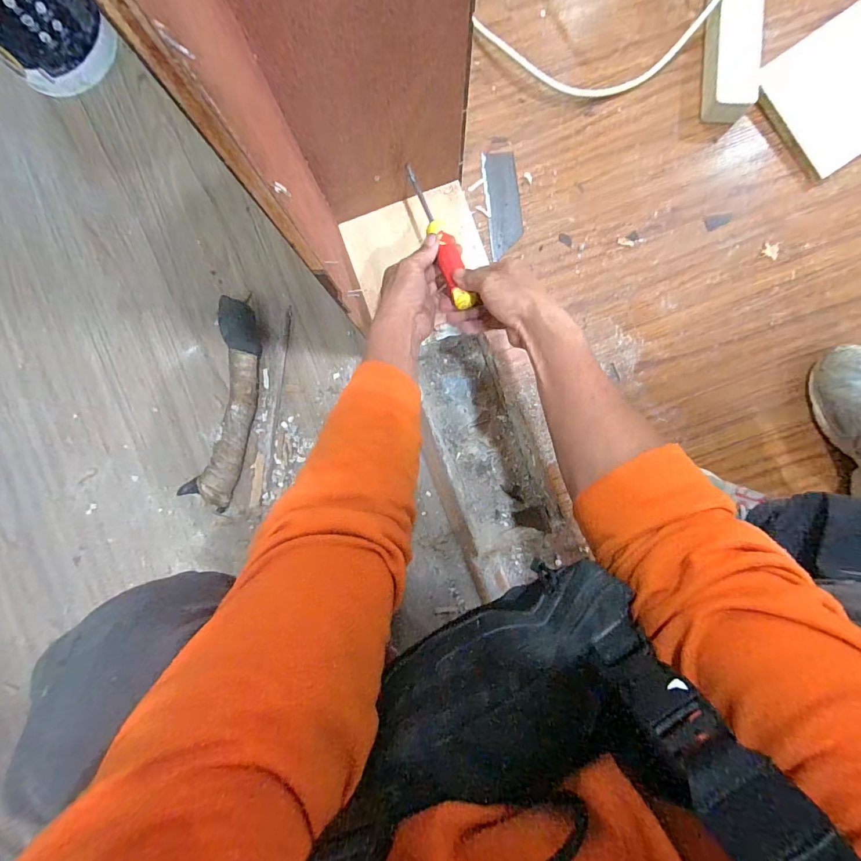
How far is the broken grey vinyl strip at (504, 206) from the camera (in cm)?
60.1
